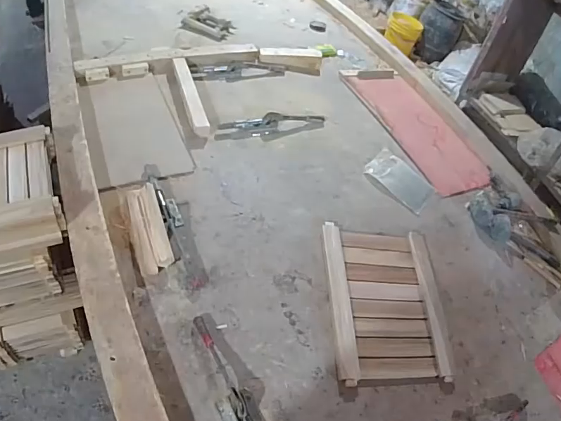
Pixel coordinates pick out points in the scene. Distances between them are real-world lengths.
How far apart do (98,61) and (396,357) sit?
1.326m

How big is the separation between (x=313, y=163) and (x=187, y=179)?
0.378 metres

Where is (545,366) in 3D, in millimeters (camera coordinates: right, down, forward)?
(751, 430, 991)

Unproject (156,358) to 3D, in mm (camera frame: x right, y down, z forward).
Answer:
(-248, 296, 810)

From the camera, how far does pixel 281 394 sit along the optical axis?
0.824 metres

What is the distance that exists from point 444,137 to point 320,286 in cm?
87.3

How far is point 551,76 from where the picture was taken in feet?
10.882

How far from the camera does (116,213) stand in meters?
1.005

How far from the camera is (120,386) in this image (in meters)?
0.705

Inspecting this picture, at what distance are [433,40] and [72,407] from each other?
3.525m

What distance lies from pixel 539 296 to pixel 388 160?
25.80 inches

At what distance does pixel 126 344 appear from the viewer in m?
0.764

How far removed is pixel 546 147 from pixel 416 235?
2134 millimetres

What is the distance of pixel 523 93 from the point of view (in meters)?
3.123

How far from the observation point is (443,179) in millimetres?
1372

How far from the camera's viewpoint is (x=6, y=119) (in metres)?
1.962

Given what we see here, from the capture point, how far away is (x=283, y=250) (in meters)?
1.054

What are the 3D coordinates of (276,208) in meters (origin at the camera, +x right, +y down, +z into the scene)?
(-0.011, -0.005, 1.135)
